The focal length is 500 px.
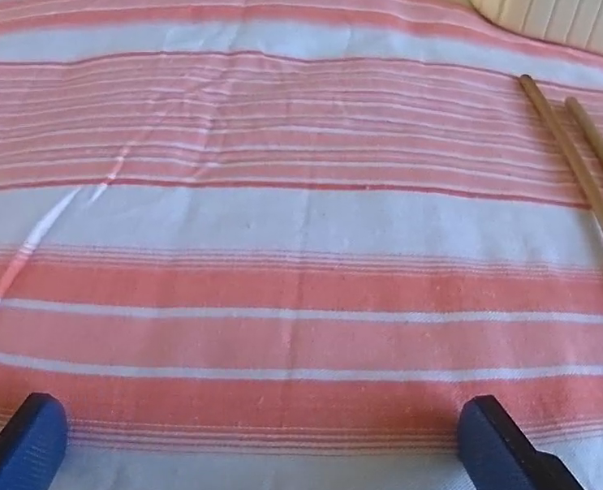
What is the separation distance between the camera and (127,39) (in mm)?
209

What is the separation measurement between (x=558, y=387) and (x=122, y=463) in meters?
0.111

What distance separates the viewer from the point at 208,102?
180mm

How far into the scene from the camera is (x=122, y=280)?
5.11 inches

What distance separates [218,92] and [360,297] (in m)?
0.100

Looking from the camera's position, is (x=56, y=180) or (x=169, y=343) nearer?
(x=169, y=343)

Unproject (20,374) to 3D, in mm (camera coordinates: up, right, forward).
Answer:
(-33, -71, 110)

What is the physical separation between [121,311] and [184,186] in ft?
0.153

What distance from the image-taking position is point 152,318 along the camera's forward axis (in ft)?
0.405

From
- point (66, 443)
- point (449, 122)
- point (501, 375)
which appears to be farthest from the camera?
point (449, 122)

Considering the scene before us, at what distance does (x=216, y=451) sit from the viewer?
0.339ft

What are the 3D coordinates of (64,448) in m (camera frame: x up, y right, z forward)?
(-0.046, -0.054, 0.099)

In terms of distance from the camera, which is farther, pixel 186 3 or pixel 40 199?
pixel 186 3

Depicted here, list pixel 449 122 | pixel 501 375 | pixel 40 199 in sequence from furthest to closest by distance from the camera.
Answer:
pixel 449 122, pixel 40 199, pixel 501 375

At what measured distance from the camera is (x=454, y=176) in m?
0.164

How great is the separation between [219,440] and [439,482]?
5.1cm

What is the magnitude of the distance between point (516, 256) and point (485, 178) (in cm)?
3.3

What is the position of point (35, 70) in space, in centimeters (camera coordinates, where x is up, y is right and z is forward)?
(8.0, -11.8, 19.3)

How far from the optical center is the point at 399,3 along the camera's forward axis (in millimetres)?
246

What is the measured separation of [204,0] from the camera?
0.235 m

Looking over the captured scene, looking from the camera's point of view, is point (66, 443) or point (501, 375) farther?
point (501, 375)

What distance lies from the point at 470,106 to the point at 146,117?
0.127 m

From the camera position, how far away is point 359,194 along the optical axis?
155mm
